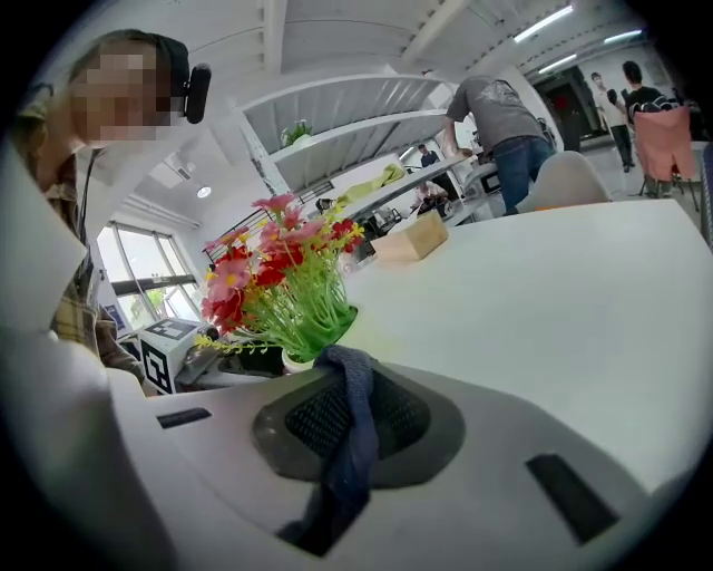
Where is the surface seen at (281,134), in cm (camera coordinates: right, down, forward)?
(-61.0, -110.8, 97.2)

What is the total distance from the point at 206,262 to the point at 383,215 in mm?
6866

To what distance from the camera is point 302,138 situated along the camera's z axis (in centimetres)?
75.0

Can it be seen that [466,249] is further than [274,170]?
No

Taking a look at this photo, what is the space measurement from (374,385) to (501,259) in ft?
0.813

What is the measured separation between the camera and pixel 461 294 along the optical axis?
0.200m

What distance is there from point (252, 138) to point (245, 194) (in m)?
6.818

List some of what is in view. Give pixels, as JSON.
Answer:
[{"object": "dark blue cloth", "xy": [348, 447]}]

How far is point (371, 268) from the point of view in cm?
60.2

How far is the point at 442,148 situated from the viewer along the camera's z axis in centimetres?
162.5

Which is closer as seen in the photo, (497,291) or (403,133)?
(497,291)

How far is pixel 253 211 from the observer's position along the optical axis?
5.834 m

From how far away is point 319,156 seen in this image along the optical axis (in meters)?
0.900

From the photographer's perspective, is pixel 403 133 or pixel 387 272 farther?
pixel 403 133

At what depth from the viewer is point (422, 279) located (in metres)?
0.302

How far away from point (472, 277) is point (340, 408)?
0.762 feet

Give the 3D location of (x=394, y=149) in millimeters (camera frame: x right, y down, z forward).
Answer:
(350, -1363, 1495)

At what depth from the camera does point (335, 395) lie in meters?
0.077
